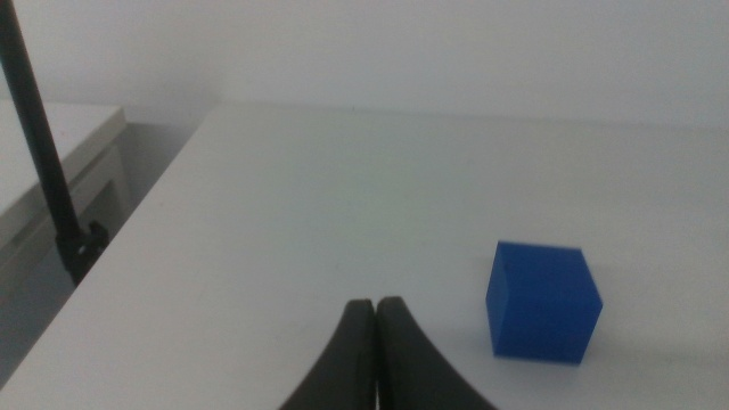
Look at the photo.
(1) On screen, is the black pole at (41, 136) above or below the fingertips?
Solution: above
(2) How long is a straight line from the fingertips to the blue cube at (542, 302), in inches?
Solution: 7.4
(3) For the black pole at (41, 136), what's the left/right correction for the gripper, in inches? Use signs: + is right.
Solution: -9.8
